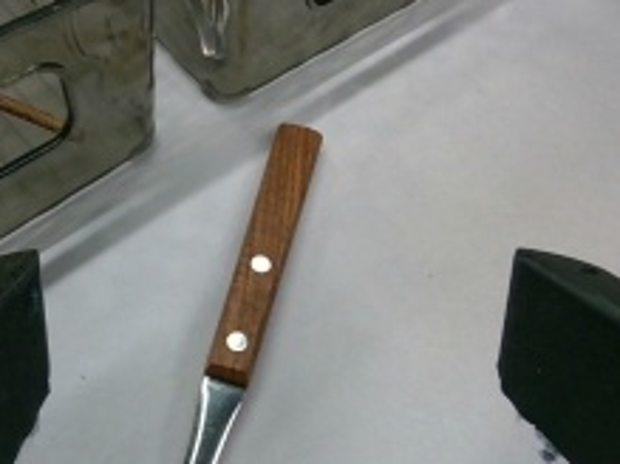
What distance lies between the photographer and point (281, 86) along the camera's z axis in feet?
0.80

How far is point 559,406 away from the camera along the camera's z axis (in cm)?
9.3

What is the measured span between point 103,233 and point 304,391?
0.269ft

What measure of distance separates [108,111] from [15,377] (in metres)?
0.12

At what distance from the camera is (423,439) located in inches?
7.21

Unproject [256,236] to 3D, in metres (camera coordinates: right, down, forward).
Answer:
(-0.018, 0.001, 0.194)

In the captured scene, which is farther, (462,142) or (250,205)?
(462,142)

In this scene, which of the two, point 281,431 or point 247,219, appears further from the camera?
point 247,219

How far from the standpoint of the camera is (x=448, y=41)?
275mm

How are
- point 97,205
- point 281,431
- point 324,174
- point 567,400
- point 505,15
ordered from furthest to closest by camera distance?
point 505,15 → point 324,174 → point 97,205 → point 281,431 → point 567,400

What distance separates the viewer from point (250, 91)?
0.23 m

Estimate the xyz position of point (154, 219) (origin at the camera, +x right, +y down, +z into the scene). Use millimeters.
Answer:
(-53, -4, 202)

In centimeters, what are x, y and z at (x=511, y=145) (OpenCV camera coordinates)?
(7.6, -3.3, 25.0)

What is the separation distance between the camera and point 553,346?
9.3 centimetres

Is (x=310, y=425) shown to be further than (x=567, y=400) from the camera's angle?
Yes

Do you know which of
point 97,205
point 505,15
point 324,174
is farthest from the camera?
point 505,15

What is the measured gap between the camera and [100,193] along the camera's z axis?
203 millimetres

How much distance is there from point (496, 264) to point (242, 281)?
0.09 metres

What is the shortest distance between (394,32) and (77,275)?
0.17 m

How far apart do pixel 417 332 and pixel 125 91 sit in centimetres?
11.8

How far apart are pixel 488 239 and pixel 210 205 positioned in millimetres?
97

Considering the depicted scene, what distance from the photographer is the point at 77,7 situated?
0.14m

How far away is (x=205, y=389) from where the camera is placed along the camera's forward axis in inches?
6.66
